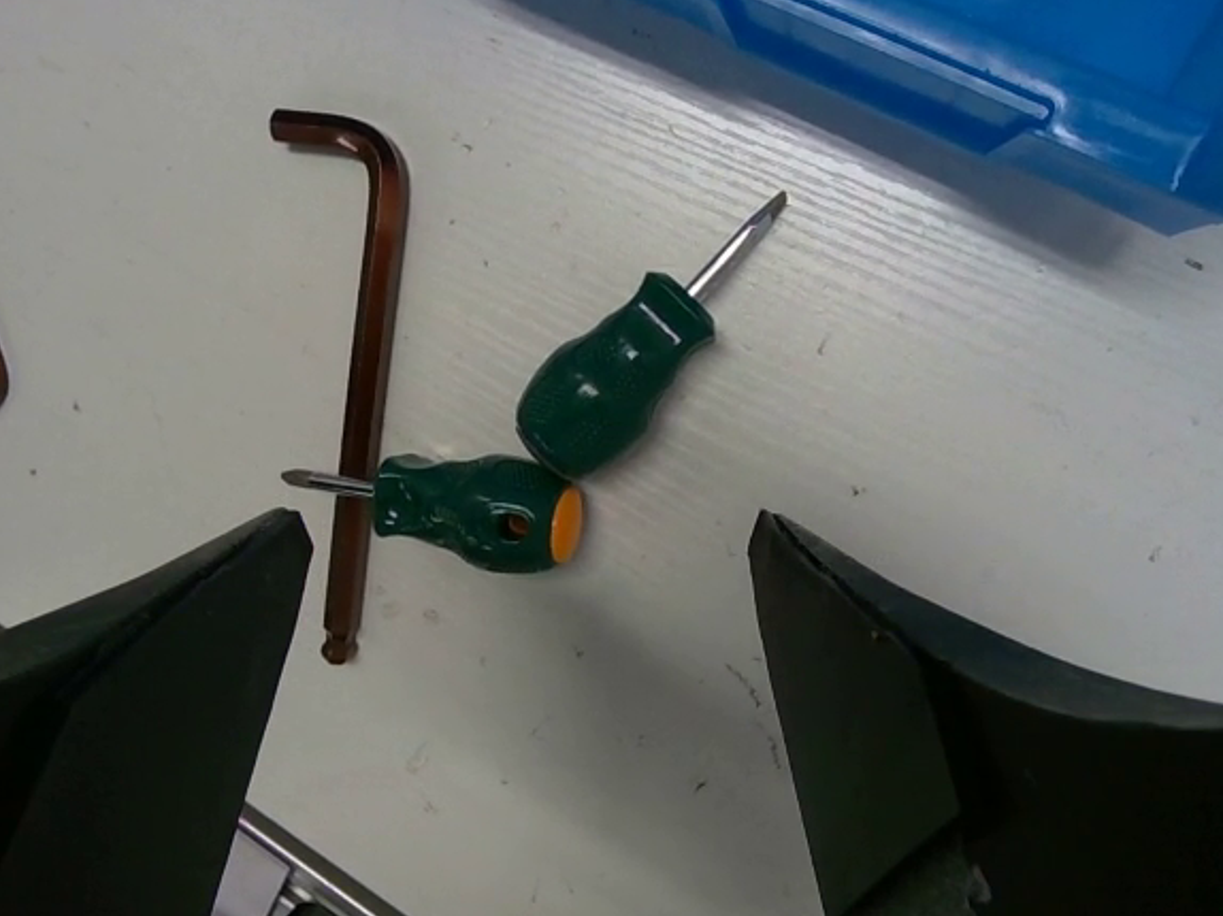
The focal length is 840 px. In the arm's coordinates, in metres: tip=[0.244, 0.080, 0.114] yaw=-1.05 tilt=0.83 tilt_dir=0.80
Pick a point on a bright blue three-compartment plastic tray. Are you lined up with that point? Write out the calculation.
Bright blue three-compartment plastic tray: pixel (938, 30)
Going straight down, the gripper lands at: (640, 461)
Offset right in the image ≈ 0.070 m
Offset up in the image ≈ 0.097 m
Image right, in the arm's axes = (cos(yaw), sin(yaw)) = (cos(-1.05), sin(-1.05)) = (0.498, -0.867)
Image up, in the arm's axes = (-sin(yaw), cos(yaw)) = (0.867, 0.498)
Move = offset right × image right + offset up × image up = 0.070 × (0.498, -0.867) + 0.097 × (0.867, 0.498) = (0.119, -0.012) m
Goal = tip + move = (0.244, 0.080) + (0.119, -0.012) = (0.363, 0.068) m
Length of the move = √(0.119² + (-0.012)²) = 0.120 m
Lined up (within 0.02 m)? 0.120 ≥ 0.02, so no
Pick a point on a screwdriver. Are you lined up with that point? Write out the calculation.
Screwdriver: pixel (589, 403)
Going straight down, the gripper lands at: (640, 461)
Offset right in the image ≈ -0.009 m
Offset up in the image ≈ 0.019 m
Image right, in the arm's axes = (cos(yaw), sin(yaw)) = (cos(-1.05), sin(-1.05)) = (0.498, -0.867)
Image up, in the arm's axes = (-sin(yaw), cos(yaw)) = (0.867, 0.498)
Move = offset right × image right + offset up × image up = -0.009 × (0.498, -0.867) + 0.019 × (0.867, 0.498) = (0.012, 0.017) m
Goal = tip + move = (0.244, 0.080) + (0.012, 0.017) = (0.256, 0.097) m
Length of the move = √(0.012² + 0.017²) = 0.021 m
Lined up (within 0.02 m)? 0.021 ≥ 0.02, so no
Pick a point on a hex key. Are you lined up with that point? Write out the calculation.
Hex key: pixel (329, 133)
Going straight down, the gripper lands at: (640, 461)
Offset right in the image ≈ -0.099 m
Offset up in the image ≈ 0.099 m
Image right, in the arm's axes = (cos(yaw), sin(yaw)) = (cos(-1.05), sin(-1.05)) = (0.498, -0.867)
Image up, in the arm's axes = (-sin(yaw), cos(yaw)) = (0.867, 0.498)
Move = offset right × image right + offset up × image up = -0.099 × (0.498, -0.867) + 0.099 × (0.867, 0.498) = (0.037, 0.135) m
Goal = tip + move = (0.244, 0.080) + (0.037, 0.135) = (0.281, 0.215) m
Length of the move = √(0.037² + 0.135²) = 0.140 m
Lined up (within 0.02 m)? 0.140 ≥ 0.02, so no
